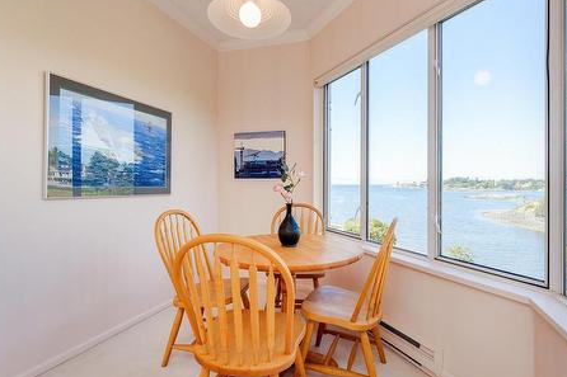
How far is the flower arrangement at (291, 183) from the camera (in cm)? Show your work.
Edge pixels: (295, 163), (280, 196)
True size ≈ 24.1 cm
Size in pixels = √((295 − 280)² + (196 − 163)²) = 36 px
Focal length ≈ 300 px
Distance from the camera = focal length × true size ÷ size in pixels = 300 × 24.1 ÷ 36 = 200.8 cm
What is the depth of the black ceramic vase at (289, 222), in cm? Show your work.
Edge pixels: (289, 203), (288, 247)
True size ≈ 29.1 cm
Size in pixels = √((289 − 288)² + (247 − 203)²) = 44 px
Distance from the camera = focal length × true size ÷ size in pixels = 300 × 29.1 ÷ 44 = 198.4 cm
